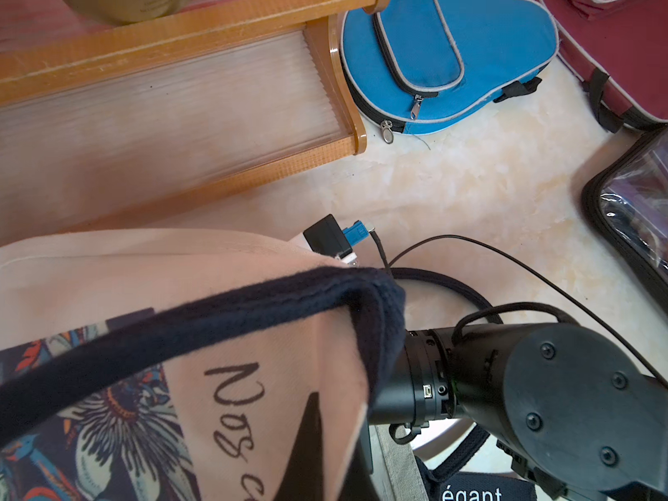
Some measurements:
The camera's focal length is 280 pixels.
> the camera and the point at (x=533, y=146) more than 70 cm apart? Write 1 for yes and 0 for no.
0
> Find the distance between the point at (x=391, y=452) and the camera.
Approx. 24.4 cm
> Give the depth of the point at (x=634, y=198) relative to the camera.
Approx. 34.1 cm
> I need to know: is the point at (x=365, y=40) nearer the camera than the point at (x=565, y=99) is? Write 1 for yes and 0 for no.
1
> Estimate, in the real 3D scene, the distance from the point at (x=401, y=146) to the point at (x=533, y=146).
Approx. 17.8 cm
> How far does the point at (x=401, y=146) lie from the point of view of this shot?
Approx. 35.2 cm
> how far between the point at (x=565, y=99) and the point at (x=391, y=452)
Approx. 47.1 cm
